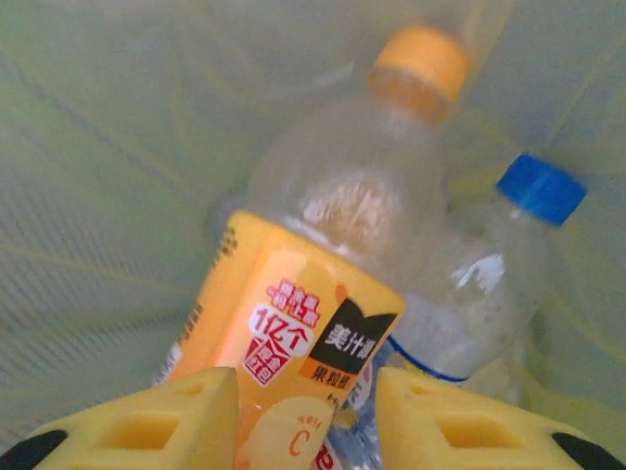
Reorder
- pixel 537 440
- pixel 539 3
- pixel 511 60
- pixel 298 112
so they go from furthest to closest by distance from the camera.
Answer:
pixel 298 112 > pixel 511 60 > pixel 539 3 > pixel 537 440

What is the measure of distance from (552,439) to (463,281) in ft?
0.389

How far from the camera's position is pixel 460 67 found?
13.1 cm

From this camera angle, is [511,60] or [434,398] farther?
[511,60]

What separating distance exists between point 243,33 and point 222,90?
0.081 feet

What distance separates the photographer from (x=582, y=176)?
161mm

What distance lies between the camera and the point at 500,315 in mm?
176

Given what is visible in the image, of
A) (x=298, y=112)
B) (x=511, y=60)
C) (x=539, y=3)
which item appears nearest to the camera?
(x=539, y=3)

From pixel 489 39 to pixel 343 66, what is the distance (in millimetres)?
46

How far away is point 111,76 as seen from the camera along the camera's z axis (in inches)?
5.02

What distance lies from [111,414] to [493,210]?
16.0cm

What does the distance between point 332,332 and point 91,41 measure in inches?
4.17

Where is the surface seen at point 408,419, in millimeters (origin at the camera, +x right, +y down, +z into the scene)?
(15, 30, 69)

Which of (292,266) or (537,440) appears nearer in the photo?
(537,440)

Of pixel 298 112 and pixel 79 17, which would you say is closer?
pixel 79 17

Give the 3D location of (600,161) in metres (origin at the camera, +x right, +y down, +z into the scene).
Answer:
(0.099, -0.025, 0.145)

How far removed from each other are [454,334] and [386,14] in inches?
4.93

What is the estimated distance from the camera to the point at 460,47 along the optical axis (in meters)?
0.129

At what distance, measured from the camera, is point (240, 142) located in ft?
0.559

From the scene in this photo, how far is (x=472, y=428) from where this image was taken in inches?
2.83

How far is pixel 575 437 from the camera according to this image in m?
0.064

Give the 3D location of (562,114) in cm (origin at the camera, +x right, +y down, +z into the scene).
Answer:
(8.2, -4.0, 13.9)

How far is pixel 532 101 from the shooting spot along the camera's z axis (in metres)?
0.142
